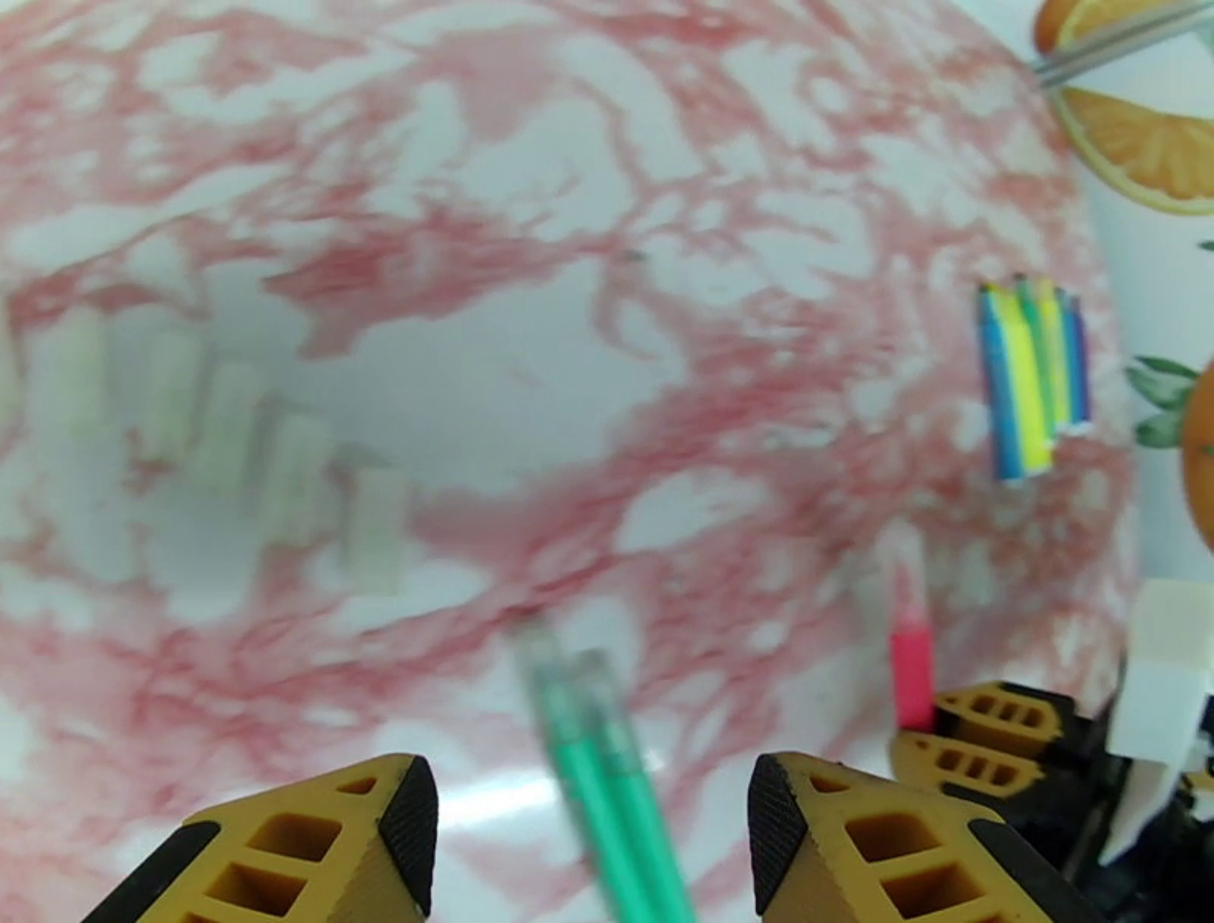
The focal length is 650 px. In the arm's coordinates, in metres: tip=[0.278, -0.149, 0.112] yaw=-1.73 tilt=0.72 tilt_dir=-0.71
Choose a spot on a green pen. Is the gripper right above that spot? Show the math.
Green pen: pixel (635, 793)
Going straight down, the gripper lands at: (450, 664)
Offset right in the picture ≈ 0.059 m
Offset up in the picture ≈ -0.048 m
Picture right, in the arm's axes = (cos(yaw), sin(yaw)) = (cos(-1.73), sin(-1.73)) = (-0.159, -0.987)
Picture up, in the arm's axes = (-sin(yaw), cos(yaw)) = (0.987, -0.159)
Move = offset right × picture right + offset up × picture up = 0.059 × (-0.159, -0.987) + (-0.048) × (0.987, -0.159) = (-0.057, -0.051) m
Target = tip + move = (0.278, -0.149) + (-0.057, -0.051) = (0.221, -0.200) m
Distance to move = √((-0.057)² + (-0.051)²) = 0.076 m
Lined up (within 0.02 m)? 0.076 ≥ 0.02, so no
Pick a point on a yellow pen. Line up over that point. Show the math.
Yellow pen: pixel (1022, 360)
Going straight down, the gripper lands at: (450, 664)
Offset right in the picture ≈ 0.333 m
Offset up in the picture ≈ 0.144 m
Picture right, in the arm's axes = (cos(yaw), sin(yaw)) = (cos(-1.73), sin(-1.73)) = (-0.159, -0.987)
Picture up, in the arm's axes = (-sin(yaw), cos(yaw)) = (0.987, -0.159)
Move = offset right × picture right + offset up × picture up = 0.333 × (-0.159, -0.987) + 0.144 × (0.987, -0.159) = (0.089, -0.352) m
Target = tip + move = (0.278, -0.149) + (0.089, -0.352) = (0.367, -0.501) m
Distance to move = √(0.089² + (-0.352)²) = 0.363 m
Lined up already (within 0.02 m)? 0.363 ≥ 0.02, so no
